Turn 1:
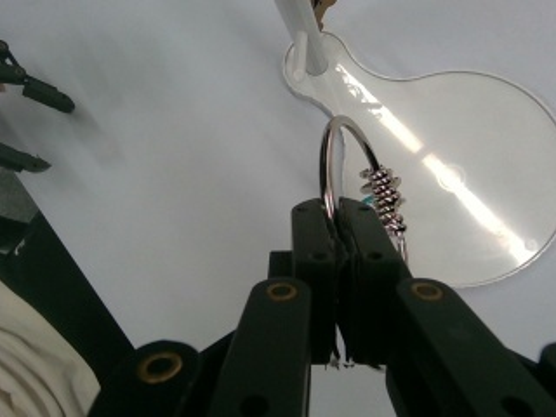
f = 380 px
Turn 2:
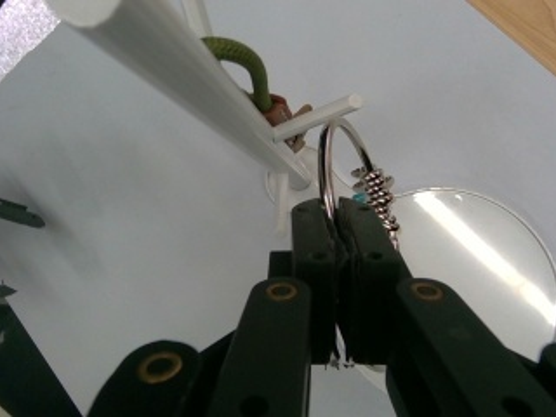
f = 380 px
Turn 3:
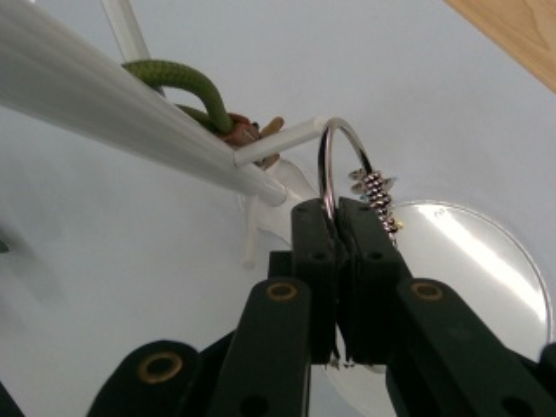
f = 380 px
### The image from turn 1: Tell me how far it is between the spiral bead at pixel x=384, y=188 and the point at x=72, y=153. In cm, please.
about 34.1 centimeters

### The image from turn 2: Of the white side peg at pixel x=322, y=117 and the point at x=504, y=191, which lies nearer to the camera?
the white side peg at pixel x=322, y=117

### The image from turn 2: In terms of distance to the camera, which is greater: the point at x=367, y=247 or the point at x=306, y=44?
the point at x=306, y=44

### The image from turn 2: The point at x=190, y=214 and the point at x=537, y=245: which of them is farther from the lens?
the point at x=190, y=214

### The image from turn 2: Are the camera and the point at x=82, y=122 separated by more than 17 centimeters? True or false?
true

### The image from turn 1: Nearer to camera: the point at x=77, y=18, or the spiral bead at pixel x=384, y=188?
the spiral bead at pixel x=384, y=188

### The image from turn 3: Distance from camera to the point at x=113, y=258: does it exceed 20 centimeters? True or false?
true

